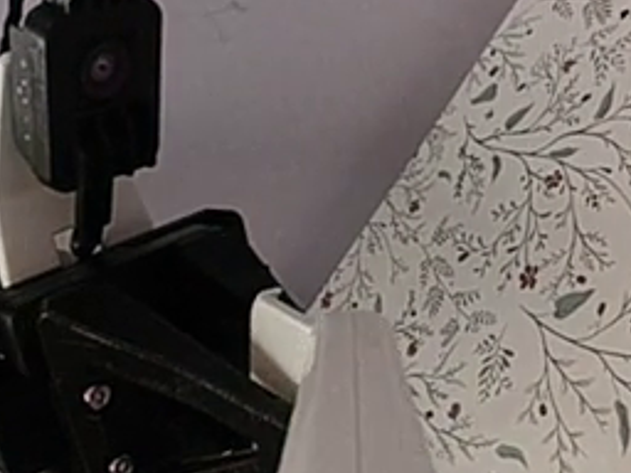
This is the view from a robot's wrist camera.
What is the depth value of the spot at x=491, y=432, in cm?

It's roughly 52.8 cm from the lens.

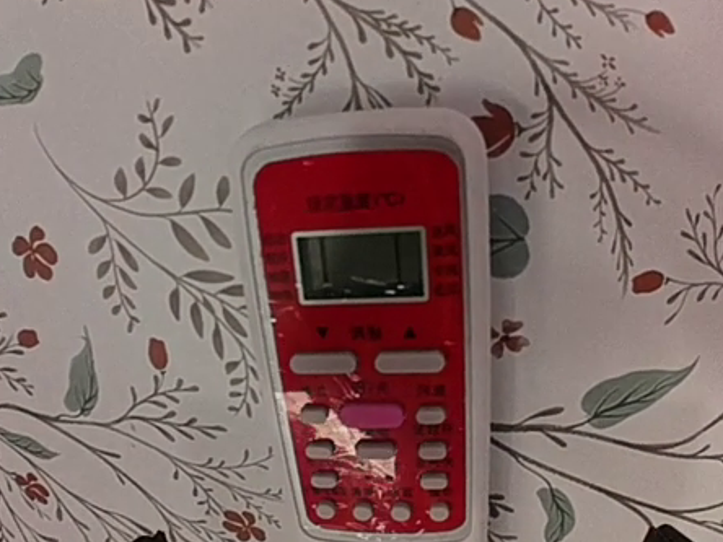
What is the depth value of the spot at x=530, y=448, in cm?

It's roughly 13.9 cm from the lens.

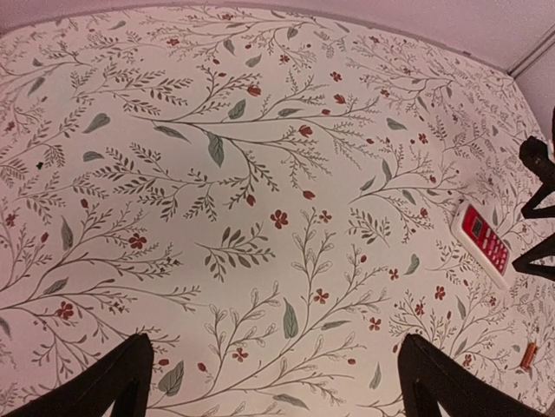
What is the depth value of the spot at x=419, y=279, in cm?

It's roughly 28.2 cm from the lens.

